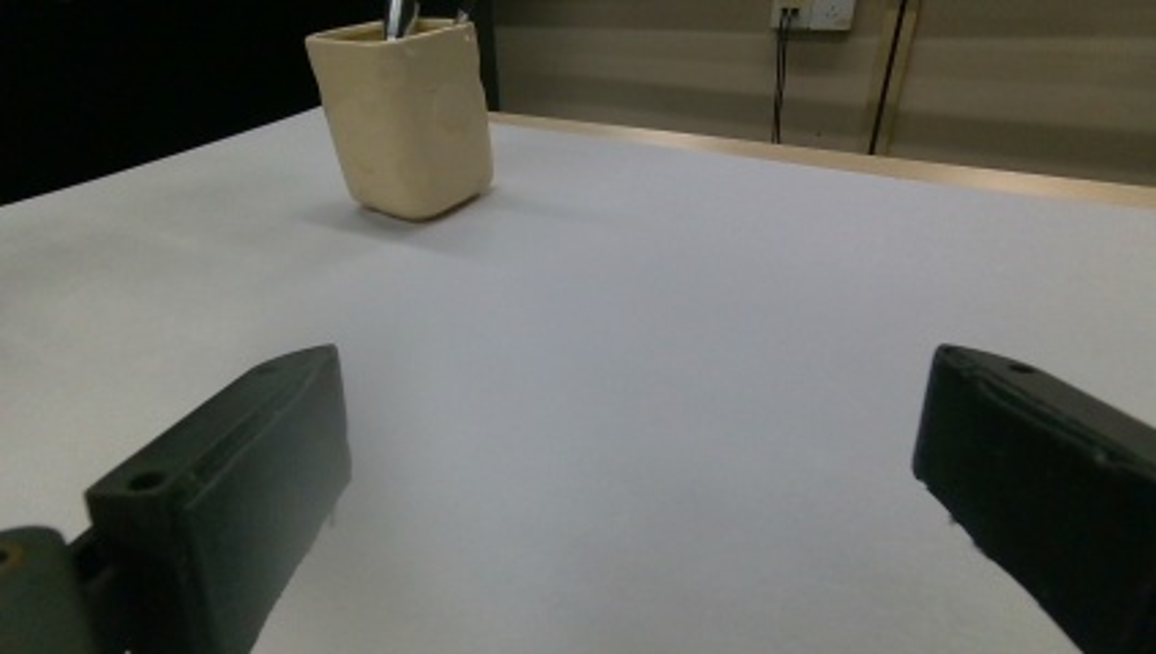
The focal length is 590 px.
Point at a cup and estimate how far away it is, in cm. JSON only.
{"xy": [399, 123], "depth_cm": 34.1}
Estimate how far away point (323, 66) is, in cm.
34.4
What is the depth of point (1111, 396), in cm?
21.3
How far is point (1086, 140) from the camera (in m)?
1.201
